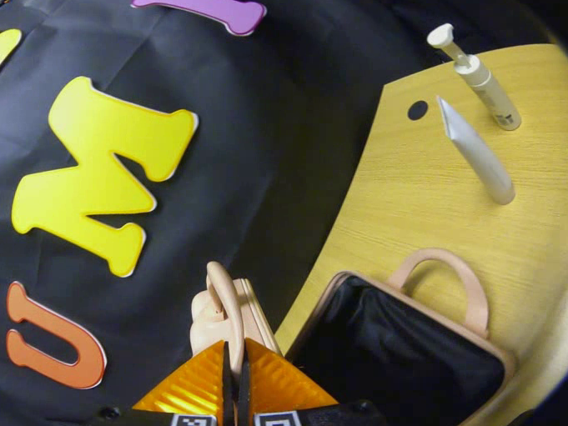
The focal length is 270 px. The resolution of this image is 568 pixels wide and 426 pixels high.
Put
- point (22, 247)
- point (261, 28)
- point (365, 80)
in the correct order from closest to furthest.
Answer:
point (22, 247) → point (261, 28) → point (365, 80)

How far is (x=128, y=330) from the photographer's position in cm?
36.9

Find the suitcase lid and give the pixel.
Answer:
[239, 315]

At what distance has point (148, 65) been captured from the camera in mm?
357

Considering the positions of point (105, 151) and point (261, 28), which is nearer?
point (105, 151)

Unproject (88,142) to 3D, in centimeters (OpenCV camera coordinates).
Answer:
(-31.3, -14.1, 33.3)

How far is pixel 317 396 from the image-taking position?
0.076 meters

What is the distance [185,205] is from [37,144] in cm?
31.8

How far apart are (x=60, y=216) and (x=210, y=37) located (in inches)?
18.34

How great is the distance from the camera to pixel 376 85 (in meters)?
0.550

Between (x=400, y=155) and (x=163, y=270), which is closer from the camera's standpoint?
(x=163, y=270)

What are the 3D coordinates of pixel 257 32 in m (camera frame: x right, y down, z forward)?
(-0.032, -0.420, 0.418)

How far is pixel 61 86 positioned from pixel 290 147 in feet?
1.503

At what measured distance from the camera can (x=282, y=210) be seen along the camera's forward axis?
45.5cm

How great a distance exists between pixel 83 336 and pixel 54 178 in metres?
0.341

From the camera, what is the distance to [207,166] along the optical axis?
1.320 ft

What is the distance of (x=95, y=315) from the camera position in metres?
0.349

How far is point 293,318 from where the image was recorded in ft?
1.595
